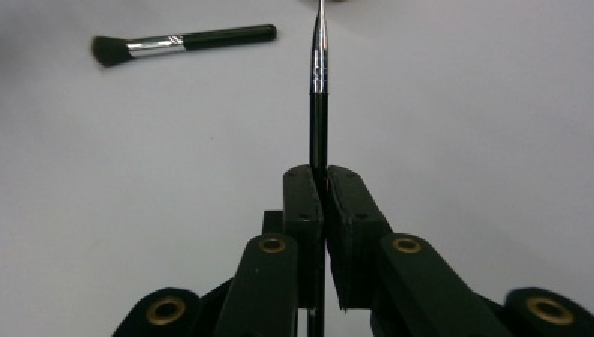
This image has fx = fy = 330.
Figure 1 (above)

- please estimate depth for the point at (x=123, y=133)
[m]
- 0.230 m.
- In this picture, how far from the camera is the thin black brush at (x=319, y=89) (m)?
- 0.084 m.
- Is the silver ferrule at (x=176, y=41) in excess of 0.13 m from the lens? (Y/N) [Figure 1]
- Y.
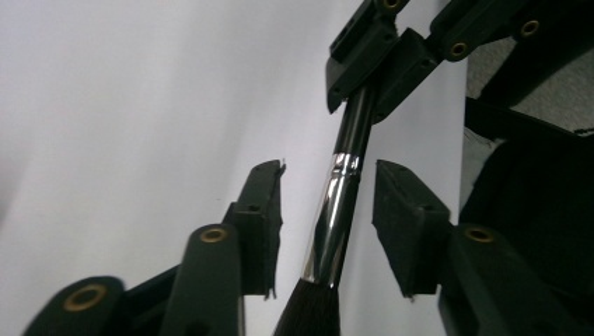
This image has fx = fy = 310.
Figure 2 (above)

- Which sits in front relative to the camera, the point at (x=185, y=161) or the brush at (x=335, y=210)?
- The brush at (x=335, y=210).
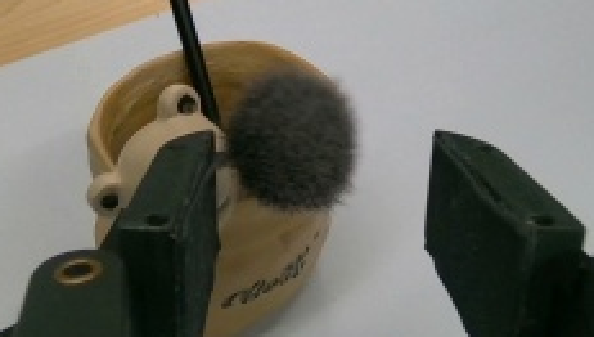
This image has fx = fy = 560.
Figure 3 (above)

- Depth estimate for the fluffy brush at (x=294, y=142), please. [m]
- 0.092 m.
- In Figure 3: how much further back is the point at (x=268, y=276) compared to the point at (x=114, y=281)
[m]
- 0.111 m.
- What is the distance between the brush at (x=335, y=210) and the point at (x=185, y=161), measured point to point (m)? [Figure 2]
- 0.143 m.
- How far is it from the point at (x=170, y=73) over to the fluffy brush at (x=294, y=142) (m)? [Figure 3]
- 0.102 m.
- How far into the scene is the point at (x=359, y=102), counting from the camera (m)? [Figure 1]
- 0.221 m.
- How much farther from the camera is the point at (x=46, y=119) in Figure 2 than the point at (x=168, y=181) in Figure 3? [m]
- 0.134 m.
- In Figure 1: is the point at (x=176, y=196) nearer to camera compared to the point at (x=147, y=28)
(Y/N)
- Y.
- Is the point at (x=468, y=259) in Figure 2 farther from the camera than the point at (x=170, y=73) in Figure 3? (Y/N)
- N.
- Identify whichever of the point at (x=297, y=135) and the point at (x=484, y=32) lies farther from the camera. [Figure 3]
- The point at (x=484, y=32).
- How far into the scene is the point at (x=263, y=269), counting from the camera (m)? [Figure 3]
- 0.171 m.
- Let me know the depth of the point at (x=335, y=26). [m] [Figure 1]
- 0.257 m.
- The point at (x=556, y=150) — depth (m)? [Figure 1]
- 0.191 m.
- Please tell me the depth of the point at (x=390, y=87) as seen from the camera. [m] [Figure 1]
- 0.224 m.
